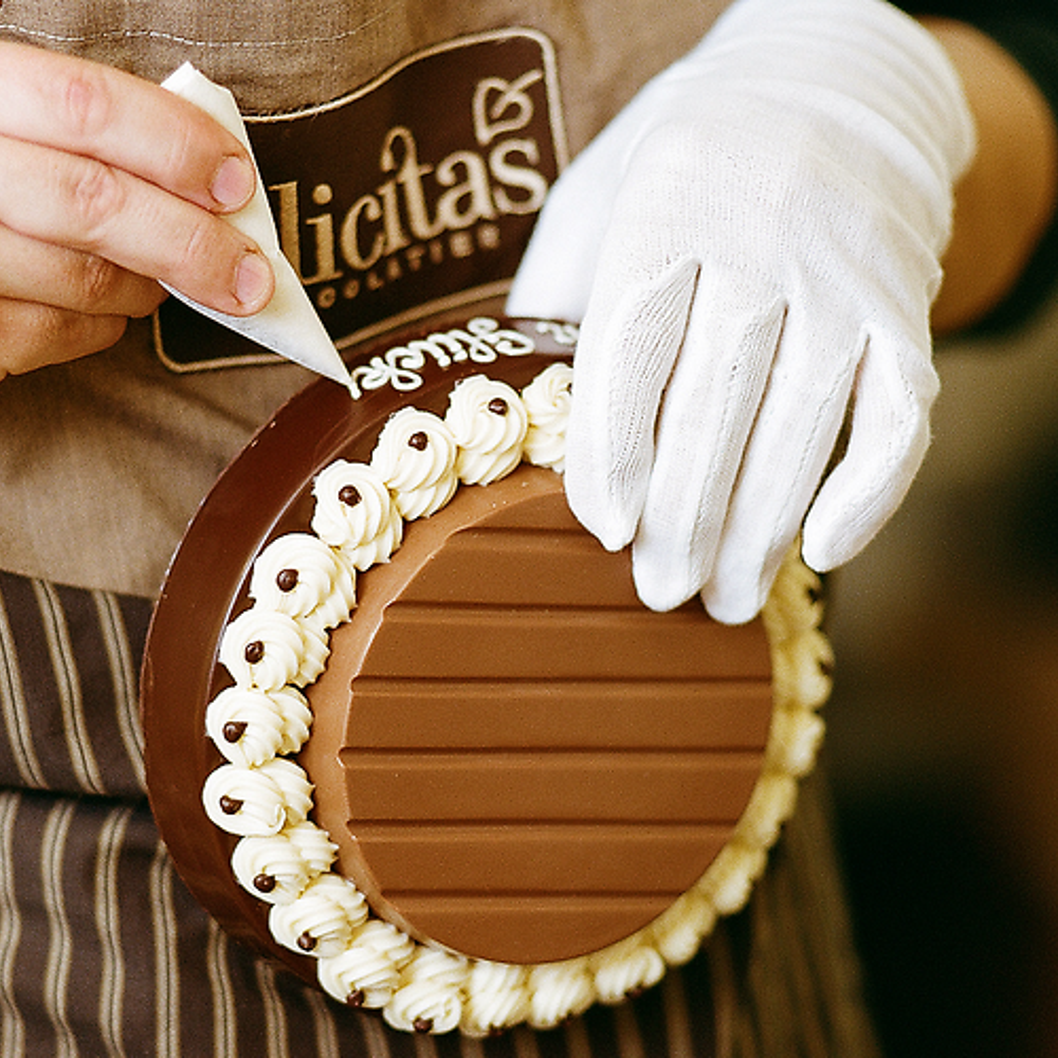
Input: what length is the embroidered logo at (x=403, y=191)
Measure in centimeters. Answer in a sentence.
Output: Judging from the image, the embroidered logo at (x=403, y=191) is about 14.0 cm long.
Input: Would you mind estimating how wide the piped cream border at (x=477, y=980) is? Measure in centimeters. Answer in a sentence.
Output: For the piped cream border at (x=477, y=980), the width is 16.1 cm.
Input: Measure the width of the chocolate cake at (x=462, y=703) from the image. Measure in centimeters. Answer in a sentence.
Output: From the image, the width of the chocolate cake at (x=462, y=703) is estimated at 18.1 cm.
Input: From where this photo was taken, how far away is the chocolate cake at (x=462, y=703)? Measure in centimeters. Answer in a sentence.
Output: Seen from the camera, the chocolate cake at (x=462, y=703) lies at a depth of 43.8 cm.
